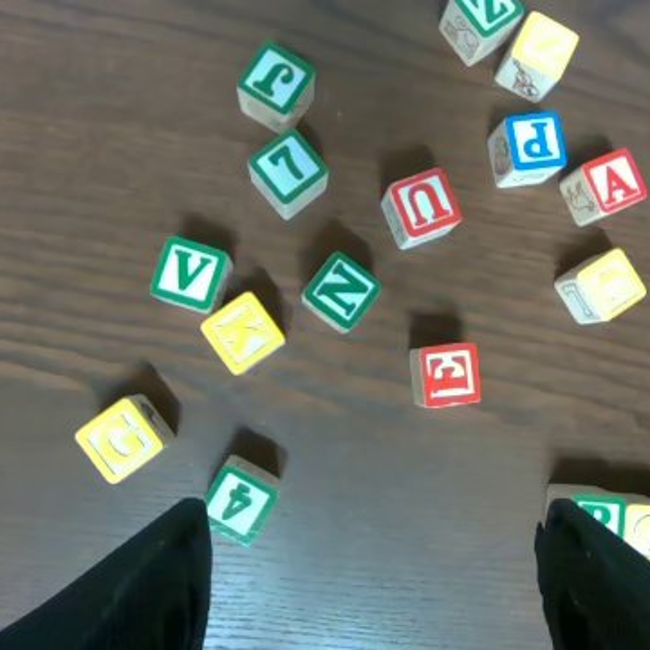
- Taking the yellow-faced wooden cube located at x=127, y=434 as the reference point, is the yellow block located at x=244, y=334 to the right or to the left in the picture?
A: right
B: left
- A
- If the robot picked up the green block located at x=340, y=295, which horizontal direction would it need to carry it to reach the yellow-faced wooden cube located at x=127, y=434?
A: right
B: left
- B
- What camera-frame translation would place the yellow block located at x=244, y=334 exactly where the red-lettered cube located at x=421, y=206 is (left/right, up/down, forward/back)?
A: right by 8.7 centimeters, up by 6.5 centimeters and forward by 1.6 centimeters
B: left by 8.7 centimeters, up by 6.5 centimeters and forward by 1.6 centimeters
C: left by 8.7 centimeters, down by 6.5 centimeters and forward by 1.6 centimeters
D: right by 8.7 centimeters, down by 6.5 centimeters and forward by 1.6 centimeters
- A
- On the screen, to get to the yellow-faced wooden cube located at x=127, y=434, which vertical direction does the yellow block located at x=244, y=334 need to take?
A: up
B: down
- B
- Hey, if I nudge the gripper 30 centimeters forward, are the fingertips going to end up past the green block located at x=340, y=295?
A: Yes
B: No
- A
